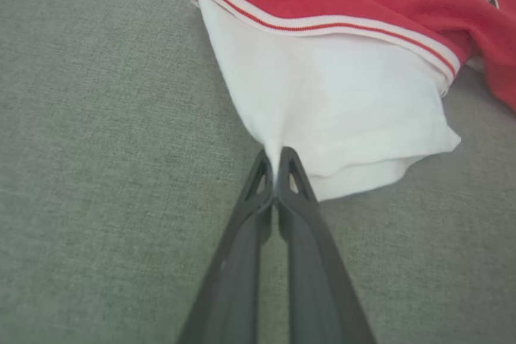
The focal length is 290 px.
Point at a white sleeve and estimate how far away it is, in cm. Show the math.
Location: (331, 107)
Edge pixels: (228, 89), (454, 147)
Size in the image = √((454 - 228)² + (147 - 89)²) = 233 px
Physical size ≈ 12.6 cm
Depth = focal length · physical size / size in the image = 290 · 12.6 / 233 = 15.7 cm
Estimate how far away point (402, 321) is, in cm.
11.6
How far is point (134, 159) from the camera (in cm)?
13.2
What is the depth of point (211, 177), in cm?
13.3
